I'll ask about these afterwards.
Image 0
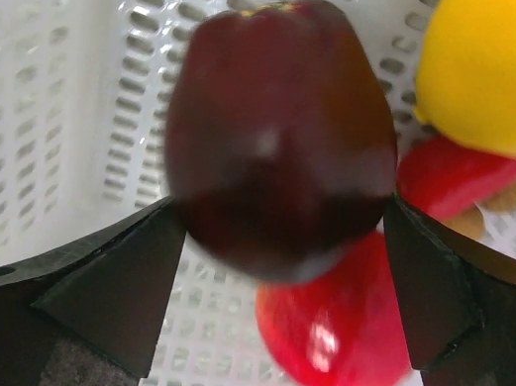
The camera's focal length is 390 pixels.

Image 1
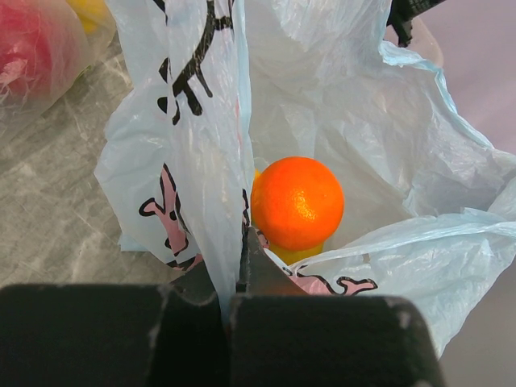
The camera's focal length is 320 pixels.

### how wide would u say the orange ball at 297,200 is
7.4 centimeters.

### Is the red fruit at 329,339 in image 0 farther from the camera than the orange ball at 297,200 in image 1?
No.

